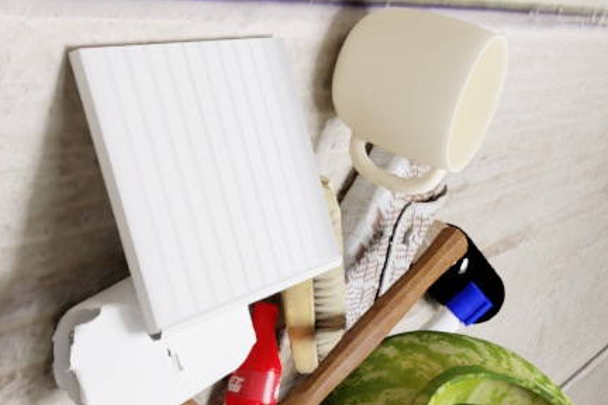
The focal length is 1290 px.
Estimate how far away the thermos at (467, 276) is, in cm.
118.0
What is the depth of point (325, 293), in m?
0.866
